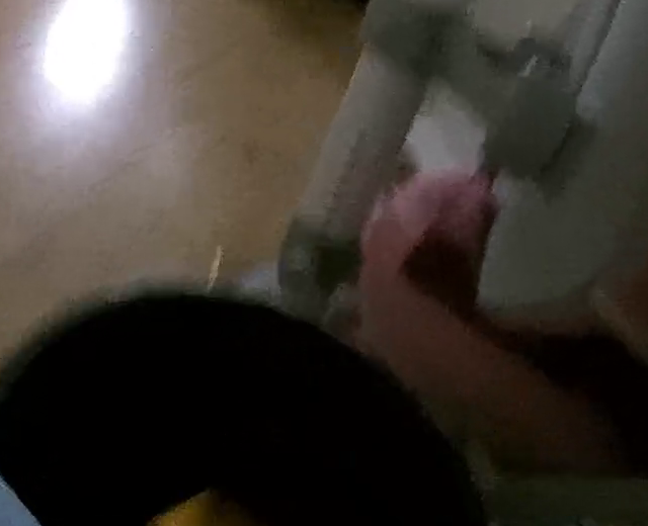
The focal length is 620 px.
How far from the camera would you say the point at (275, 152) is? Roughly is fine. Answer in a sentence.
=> The camera's distance to the point at (275, 152) comes out to 5 ft.
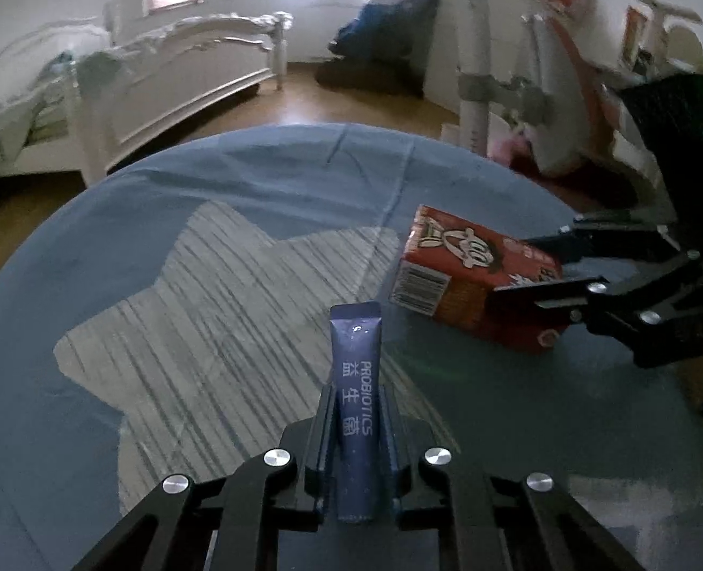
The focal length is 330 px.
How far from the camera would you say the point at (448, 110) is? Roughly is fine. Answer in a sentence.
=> The camera's distance to the point at (448, 110) comes out to 8 ft.
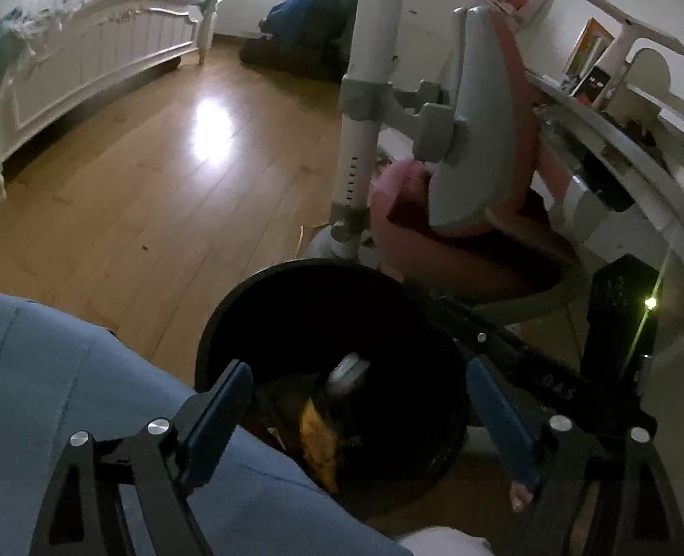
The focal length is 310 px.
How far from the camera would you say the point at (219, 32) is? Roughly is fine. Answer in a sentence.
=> The camera's distance to the point at (219, 32) comes out to 8 ft.
